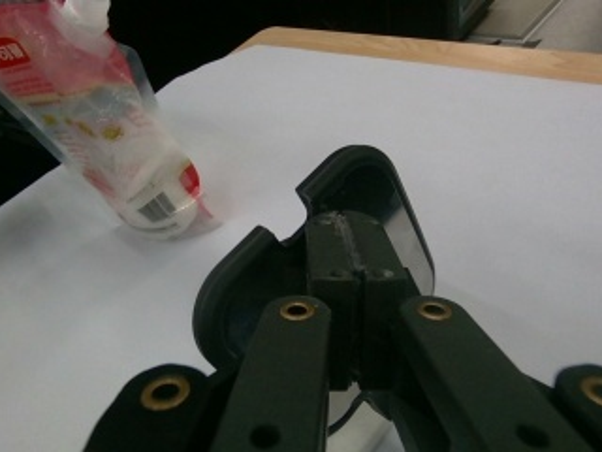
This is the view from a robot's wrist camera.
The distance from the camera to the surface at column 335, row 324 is 8.0 cm.
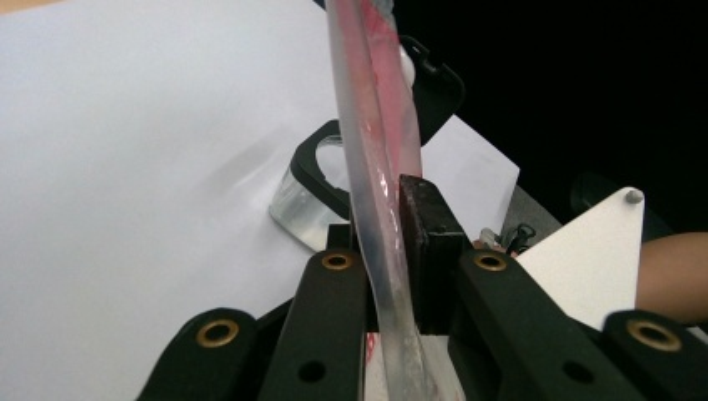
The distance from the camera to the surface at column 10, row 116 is 26.9 cm.
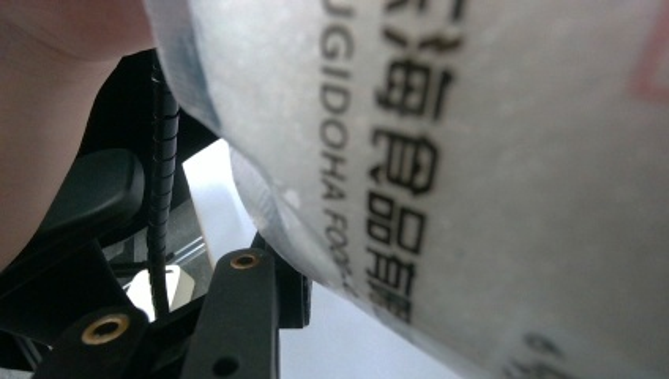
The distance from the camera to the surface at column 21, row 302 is 23.7 cm.
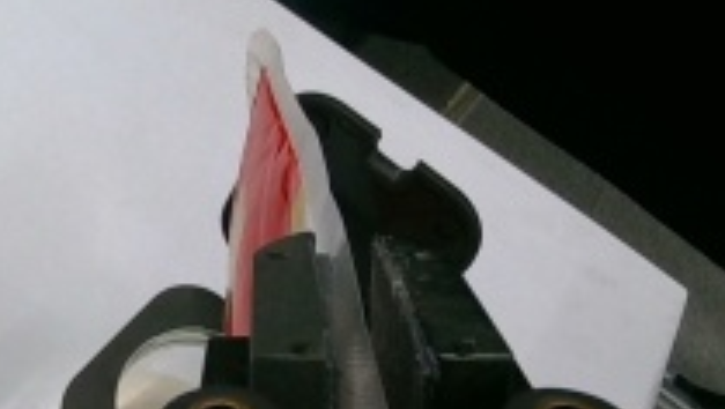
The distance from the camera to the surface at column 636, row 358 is 44.0 cm.
